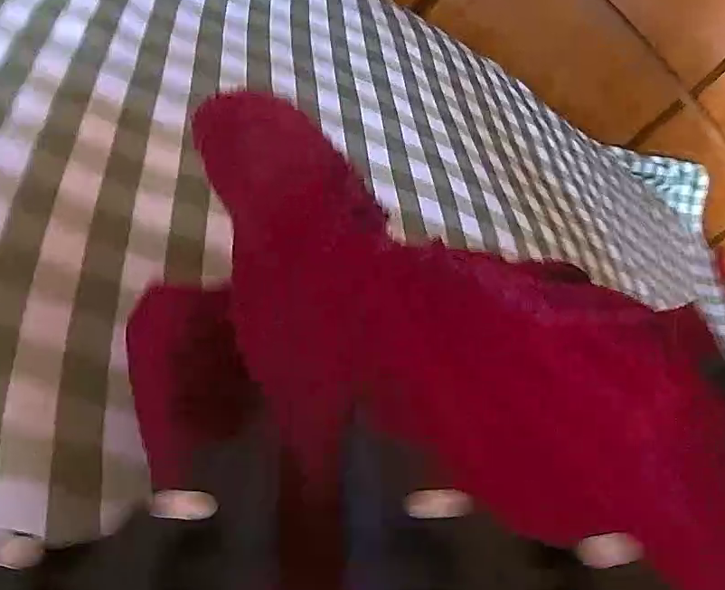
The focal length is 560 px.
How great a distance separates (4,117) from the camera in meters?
0.161

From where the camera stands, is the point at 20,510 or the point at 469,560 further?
the point at 20,510

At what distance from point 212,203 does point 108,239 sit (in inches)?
1.88

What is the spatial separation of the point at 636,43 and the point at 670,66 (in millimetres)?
72

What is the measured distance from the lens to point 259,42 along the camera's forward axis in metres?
0.286

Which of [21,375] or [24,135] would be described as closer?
[21,375]

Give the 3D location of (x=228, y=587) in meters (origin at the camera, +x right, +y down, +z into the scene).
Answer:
(-0.018, 0.041, 0.070)

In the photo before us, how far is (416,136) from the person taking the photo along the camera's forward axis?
1.083 feet

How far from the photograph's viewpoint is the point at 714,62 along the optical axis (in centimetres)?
58.7

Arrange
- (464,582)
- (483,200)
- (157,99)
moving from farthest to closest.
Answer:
(483,200) > (157,99) > (464,582)

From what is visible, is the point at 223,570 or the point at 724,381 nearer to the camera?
the point at 223,570

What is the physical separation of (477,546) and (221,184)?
0.167 m

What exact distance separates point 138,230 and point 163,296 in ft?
0.099

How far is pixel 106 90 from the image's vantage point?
19.8 centimetres

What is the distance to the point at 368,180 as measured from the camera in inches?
10.88

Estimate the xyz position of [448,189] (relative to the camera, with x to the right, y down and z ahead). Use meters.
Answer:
(0.050, -0.060, 0.318)

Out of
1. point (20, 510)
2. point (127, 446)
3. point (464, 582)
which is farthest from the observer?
point (127, 446)

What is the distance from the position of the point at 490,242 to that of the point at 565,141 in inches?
10.37

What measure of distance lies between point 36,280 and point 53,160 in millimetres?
49

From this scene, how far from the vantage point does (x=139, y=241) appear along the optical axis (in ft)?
0.575

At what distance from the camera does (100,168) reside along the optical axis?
0.178m

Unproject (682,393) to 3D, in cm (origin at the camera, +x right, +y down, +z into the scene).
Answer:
(21.0, 6.6, 32.1)

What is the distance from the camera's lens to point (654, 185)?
72.6 centimetres
